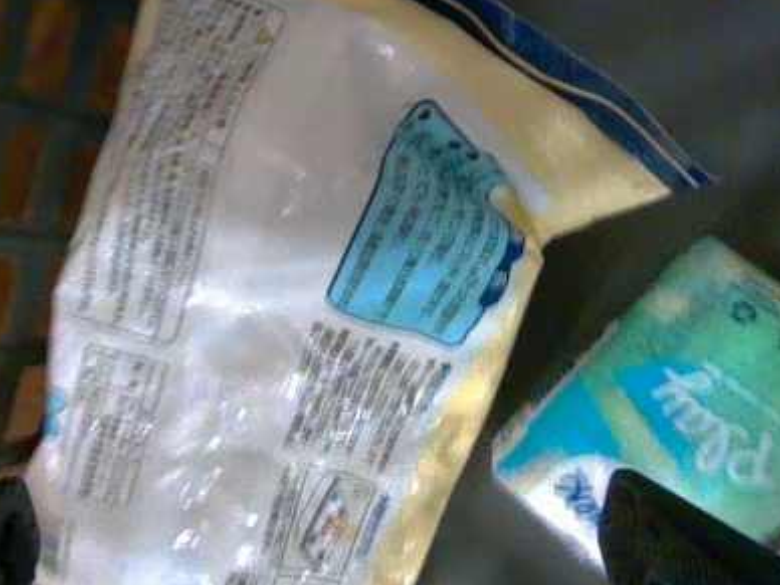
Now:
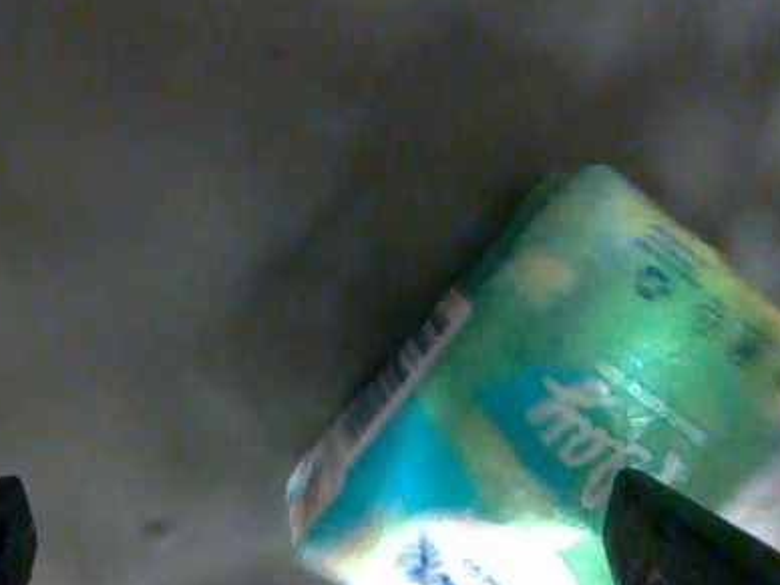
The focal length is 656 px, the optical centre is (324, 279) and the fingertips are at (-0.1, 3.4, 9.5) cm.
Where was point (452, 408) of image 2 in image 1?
[601, 384]
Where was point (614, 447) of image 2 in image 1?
[718, 424]
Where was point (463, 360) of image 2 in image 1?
[611, 353]
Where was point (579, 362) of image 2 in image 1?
[691, 361]
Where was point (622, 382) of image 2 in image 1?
[723, 378]
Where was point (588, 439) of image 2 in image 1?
[697, 415]
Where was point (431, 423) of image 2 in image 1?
[586, 393]
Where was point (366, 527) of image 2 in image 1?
[539, 463]
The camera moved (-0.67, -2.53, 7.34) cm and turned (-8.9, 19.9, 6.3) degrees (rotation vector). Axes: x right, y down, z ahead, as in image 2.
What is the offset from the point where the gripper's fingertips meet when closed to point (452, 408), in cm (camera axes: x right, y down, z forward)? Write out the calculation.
Match in image 1: (601, 384)
Lens distortion: small
With the camera's turn undone = (601, 384) rotated by (8.9, -19.9, -6.3) degrees = (360, 260)
Disparity in y = 260 - 408 = -148 px
Pixels from centre = 260 - 279 = -19 px
Depth = (focal length * move down - pixels from centre * move ahead) / disparity = (656 * (-2.53) - (-19) * 7.34) / (-148) = (-1659.68 - (-139.46)) / (-148) = -1520.22 / (-148) = 10.3 cm
Right of the camera = (x - centre x) * depth / focal length = (452 - 324) * 10.3 / 656 = 2.0 cm
Down from the camera = (y - centre y) * depth / focal length = (408 - 279) * 10.3 / 656 = 2.0 cm
From the fingertips = (right, down, depth) - fingertips = (2.0, 2.0, 10.3) - (-0.1, 3.4, 9.5) = (2.1, -1.4, 0.8) cm
If I closed now, would that point be between the fingertips? maybe
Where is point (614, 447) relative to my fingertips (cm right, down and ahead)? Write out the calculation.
Match in image 1: (718, 424)
Lens distortion: small
With the camera's turn undone = (718, 424) rotated by (8.9, -19.9, -6.3) degrees = (455, 281)
Disparity in y = 281 - 447 = -166 px
Pixels from centre = 281 - 279 = 2 px
Depth = (focal length * move down - pixels from centre * move ahead) / disparity = (656 * (-2.53) - 2 * 7.34) / (-166) = (-1659.68 - 14.68) / (-166) = -1674.36 / (-166) = 10.1 cm
Right of the camera = (x - centre x) * depth / focal length = (614 - 324) * 10.1 / 656 = 4.5 cm
Down from the camera = (y - centre y) * depth / focal length = (447 - 279) * 10.1 / 656 = 2.6 cm
From the fingertips = (right, down, depth) - fingertips = (4.5, 2.6, 10.1) - (-0.1, 3.4, 9.5) = (4.6, -0.8, 0.6) cm
If I closed now, would that point be between the fingertips? maybe
